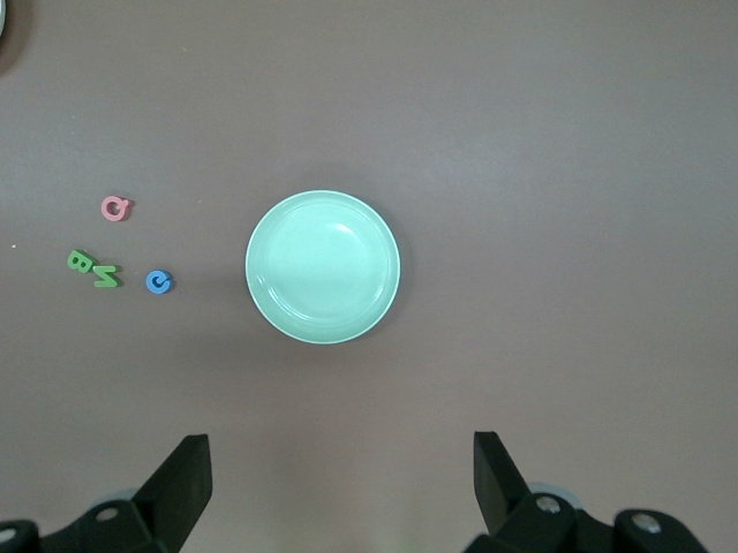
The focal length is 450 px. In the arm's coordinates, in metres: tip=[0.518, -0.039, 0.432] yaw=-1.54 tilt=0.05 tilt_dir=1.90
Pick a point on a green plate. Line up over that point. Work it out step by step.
Green plate: pixel (321, 252)
Where the gripper would land: (375, 281)
Gap right in the image ≈ -0.071 m
Gap up in the image ≈ 0.037 m
Image right, in the arm's axes = (cos(yaw), sin(yaw)) = (cos(-1.54), sin(-1.54)) = (0.031, -1.000)
Image up, in the arm's axes = (-sin(yaw), cos(yaw)) = (1.000, 0.031)
Move = gap right × image right + gap up × image up = -0.071 × (0.031, -1.000) + 0.037 × (1.000, 0.031) = (0.035, 0.072) m
Target = tip + move = (0.518, -0.039) + (0.035, 0.072) = (0.553, 0.033) m
Length of the move = √(0.035² + 0.072²) = 0.080 m
Lined up already (within 0.02 m)? 0.080 ≥ 0.02, so no
